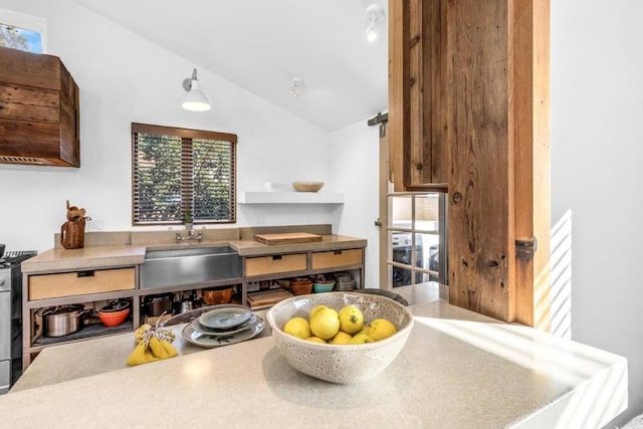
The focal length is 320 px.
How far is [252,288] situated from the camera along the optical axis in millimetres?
3193

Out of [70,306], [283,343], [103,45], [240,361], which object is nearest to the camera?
[283,343]

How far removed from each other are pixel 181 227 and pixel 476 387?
120 inches

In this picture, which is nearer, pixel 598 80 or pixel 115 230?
pixel 598 80

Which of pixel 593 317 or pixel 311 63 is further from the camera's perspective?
pixel 311 63

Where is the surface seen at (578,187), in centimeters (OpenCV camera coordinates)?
(116, -12, 145)

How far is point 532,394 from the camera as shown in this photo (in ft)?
1.93

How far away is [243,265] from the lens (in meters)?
2.78

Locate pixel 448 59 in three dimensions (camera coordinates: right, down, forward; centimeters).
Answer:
(42, -51, 106)

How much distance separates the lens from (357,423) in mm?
504

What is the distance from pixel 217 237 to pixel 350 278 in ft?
4.75

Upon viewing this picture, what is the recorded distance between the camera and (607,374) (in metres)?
0.67

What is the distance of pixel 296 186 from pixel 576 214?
8.31 feet

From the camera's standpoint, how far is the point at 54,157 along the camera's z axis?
2.26 m

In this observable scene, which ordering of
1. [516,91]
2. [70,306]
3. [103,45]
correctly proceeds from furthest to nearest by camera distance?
1. [103,45]
2. [70,306]
3. [516,91]

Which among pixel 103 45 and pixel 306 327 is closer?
pixel 306 327

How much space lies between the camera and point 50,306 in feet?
7.37

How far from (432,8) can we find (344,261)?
243 cm

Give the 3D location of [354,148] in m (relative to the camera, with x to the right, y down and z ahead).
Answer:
(0.35, -0.71, 3.44)

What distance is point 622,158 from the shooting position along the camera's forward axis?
4.57 feet

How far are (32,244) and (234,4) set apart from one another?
97.4 inches

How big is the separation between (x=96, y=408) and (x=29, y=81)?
2.60 metres

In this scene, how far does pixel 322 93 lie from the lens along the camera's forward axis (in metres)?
3.05
